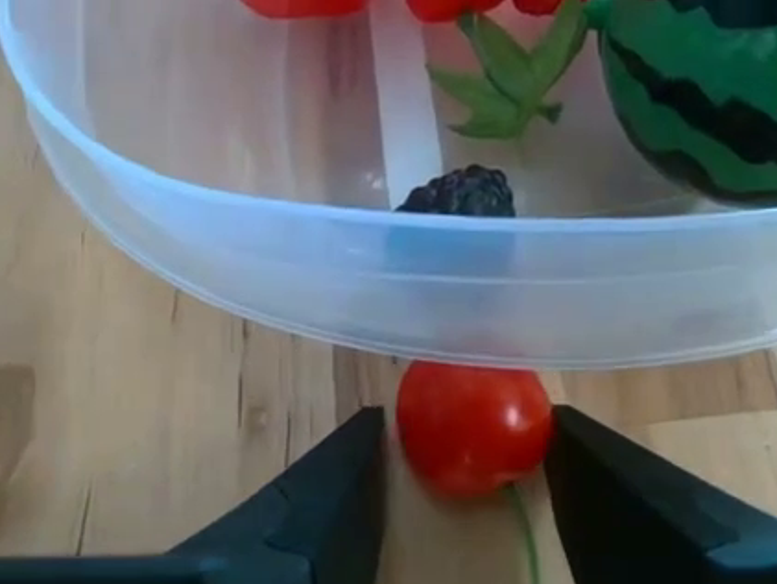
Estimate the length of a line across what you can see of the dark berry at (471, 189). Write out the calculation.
Real size ~ 1.6 cm
Edge pixels: (415, 187), (511, 192)
Apparent size = sqrt((511 - 415)**2 + (192 - 187)**2) = 96 px
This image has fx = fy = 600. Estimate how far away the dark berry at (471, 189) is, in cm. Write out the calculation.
Distance = focal length * real size / apparent size = 600 * 1.6 / 96 = 10.0 cm
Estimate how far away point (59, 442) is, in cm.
11.0
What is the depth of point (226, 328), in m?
0.12
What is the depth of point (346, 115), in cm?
13.8
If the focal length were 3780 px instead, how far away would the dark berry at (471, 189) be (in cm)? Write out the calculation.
Distance = focal length * real size / apparent size = 3780 * 1.6 / 96 = 63.0 cm
